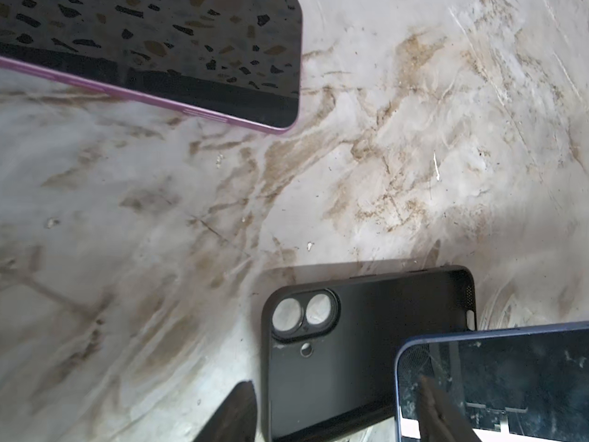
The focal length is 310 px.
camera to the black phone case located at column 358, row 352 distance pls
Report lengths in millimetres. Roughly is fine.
Approx. 173 mm.
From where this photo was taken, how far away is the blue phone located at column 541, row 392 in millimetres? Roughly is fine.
Approx. 132 mm.
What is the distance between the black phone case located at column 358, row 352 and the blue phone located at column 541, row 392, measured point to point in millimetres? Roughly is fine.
Approx. 90 mm.
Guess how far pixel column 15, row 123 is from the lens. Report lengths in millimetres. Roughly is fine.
Approx. 126 mm.
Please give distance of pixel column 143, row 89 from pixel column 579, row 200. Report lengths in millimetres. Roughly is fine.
Approx. 390 mm.
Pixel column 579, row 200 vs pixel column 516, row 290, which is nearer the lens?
Pixel column 516, row 290.
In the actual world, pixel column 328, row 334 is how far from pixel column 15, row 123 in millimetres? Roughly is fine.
Approx. 151 mm.
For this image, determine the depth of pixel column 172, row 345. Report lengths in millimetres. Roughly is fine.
Approx. 140 mm.
